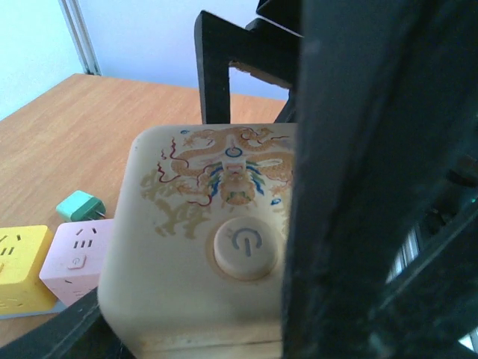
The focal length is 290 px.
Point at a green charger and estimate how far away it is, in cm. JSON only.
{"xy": [80, 206], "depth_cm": 37.3}
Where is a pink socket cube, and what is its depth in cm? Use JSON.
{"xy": [70, 271], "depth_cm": 24.5}
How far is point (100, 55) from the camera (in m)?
0.75
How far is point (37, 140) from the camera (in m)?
0.53
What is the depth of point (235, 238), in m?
0.06
